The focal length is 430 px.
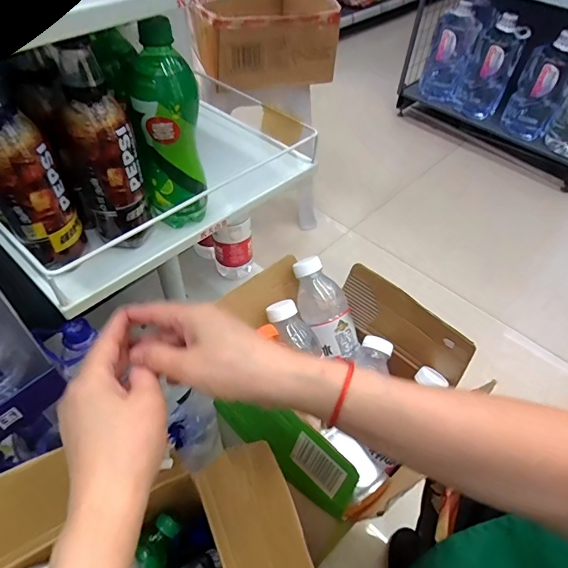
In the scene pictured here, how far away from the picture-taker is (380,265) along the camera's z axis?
4.081 ft

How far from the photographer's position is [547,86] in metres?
1.63

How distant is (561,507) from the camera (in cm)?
25.5

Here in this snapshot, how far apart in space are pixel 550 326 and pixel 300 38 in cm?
93.3

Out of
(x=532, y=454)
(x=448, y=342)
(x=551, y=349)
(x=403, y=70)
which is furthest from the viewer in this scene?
(x=403, y=70)

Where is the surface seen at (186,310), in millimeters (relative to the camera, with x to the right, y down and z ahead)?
(-68, 19, 297)

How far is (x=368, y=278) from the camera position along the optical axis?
58.0 cm

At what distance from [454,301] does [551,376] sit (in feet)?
1.01

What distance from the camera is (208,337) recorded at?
281 millimetres

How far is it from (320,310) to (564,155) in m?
1.54

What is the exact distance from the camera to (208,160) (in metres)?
0.73

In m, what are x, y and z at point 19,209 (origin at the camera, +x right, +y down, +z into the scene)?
(-0.253, -0.071, 0.406)

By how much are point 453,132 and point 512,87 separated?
0.919 feet

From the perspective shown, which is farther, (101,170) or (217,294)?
(217,294)

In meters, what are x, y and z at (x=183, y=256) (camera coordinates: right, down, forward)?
(-0.232, -0.064, 0.985)

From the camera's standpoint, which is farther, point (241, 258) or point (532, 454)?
point (241, 258)

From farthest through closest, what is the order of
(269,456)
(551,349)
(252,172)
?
(551,349) → (252,172) → (269,456)

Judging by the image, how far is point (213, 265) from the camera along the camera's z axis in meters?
0.99

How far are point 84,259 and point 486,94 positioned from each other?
6.138 ft

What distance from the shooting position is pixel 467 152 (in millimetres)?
1783

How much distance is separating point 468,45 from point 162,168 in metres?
1.76

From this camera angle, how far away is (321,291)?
23.37 inches

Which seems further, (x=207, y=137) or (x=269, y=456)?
(x=207, y=137)
